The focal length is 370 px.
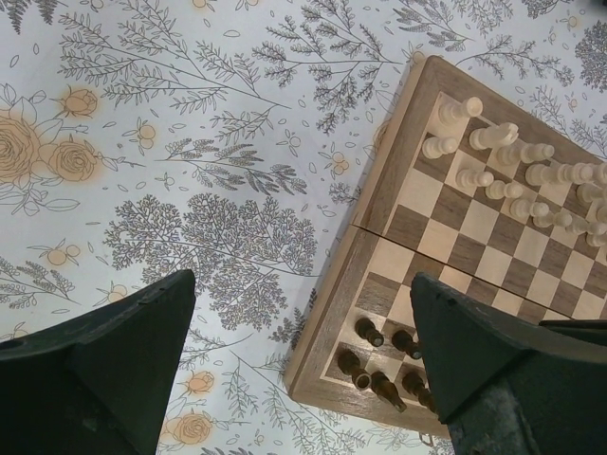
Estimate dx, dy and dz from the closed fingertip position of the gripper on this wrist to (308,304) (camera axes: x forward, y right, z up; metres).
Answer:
(0.156, 0.005, -0.041)

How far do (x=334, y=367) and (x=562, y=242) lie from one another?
0.777 feet

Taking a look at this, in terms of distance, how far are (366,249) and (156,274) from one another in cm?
15.7

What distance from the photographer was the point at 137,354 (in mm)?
99

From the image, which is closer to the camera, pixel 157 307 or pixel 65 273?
pixel 157 307

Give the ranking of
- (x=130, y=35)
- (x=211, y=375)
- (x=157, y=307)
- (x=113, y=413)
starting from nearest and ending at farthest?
(x=113, y=413) < (x=157, y=307) < (x=130, y=35) < (x=211, y=375)

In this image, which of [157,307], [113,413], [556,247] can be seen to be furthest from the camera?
[556,247]

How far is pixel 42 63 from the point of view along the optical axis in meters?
0.237

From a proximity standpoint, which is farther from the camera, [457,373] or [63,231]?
[63,231]

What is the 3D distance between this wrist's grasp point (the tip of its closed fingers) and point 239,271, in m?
0.146

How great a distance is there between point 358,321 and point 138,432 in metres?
0.208

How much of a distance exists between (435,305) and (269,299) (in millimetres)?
193

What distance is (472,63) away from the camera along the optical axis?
315 mm

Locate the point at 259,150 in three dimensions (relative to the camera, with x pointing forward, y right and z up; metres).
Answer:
(0.279, -0.034, 0.061)

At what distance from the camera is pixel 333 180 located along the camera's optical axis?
297 millimetres

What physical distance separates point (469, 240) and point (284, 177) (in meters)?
0.161

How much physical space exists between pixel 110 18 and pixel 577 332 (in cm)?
36.1

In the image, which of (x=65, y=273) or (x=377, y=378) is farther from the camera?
(x=377, y=378)

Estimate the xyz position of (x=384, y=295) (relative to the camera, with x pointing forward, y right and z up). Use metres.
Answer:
(0.292, 0.063, -0.051)

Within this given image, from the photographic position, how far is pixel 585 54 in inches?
13.54

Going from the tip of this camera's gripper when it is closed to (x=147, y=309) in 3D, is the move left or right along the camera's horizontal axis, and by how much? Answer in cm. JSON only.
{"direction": "left", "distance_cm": 4.3}

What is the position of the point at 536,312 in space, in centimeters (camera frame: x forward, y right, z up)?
(33.5, 21.2, -7.4)

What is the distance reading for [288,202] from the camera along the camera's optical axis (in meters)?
0.290

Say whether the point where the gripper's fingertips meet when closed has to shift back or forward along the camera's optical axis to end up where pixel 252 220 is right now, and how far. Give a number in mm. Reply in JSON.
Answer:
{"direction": "forward", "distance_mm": 135}

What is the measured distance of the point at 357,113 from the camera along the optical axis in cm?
29.5

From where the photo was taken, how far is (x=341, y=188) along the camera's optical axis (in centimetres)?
29.9

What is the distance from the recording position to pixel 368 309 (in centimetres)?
29.1
